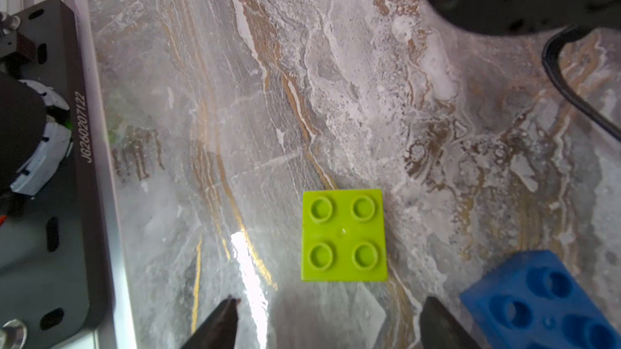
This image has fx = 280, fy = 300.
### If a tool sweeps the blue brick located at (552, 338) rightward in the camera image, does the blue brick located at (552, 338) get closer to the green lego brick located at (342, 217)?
no

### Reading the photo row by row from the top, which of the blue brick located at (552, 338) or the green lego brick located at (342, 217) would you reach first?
the green lego brick

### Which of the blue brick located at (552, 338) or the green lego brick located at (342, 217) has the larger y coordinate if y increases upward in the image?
the green lego brick

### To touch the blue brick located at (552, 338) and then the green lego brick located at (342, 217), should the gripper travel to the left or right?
left

